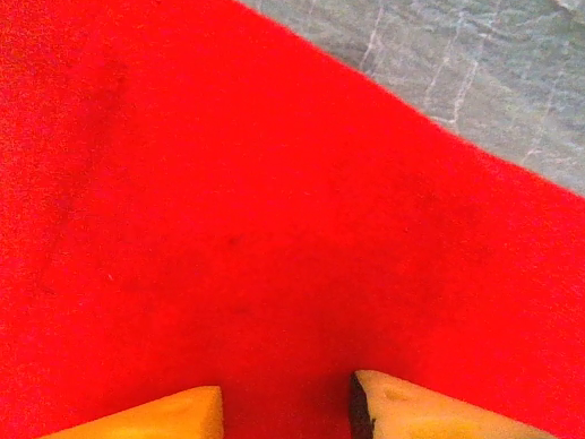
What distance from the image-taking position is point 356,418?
84 millimetres

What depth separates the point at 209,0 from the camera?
0.077 m

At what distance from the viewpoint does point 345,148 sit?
0.269 ft

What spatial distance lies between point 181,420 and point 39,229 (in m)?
0.046

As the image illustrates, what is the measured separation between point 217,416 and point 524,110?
8.2cm

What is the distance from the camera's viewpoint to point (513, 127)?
8.5 centimetres

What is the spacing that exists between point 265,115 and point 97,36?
32 mm

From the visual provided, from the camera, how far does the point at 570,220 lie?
85mm

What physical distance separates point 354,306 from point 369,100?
0.130 feet

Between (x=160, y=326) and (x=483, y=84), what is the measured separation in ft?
0.256

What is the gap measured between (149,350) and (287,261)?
1.36 inches

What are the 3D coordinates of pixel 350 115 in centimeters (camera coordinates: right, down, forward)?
(1.0, -1.9, 8.1)

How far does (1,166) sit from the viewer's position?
81 mm

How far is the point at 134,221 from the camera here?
0.278 ft

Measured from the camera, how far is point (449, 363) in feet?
0.301

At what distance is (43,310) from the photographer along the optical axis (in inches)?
3.46

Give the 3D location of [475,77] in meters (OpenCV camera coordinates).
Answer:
(0.033, -0.026, 0.082)

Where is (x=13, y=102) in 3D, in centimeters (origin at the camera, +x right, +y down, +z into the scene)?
(-5.1, -2.1, 7.9)
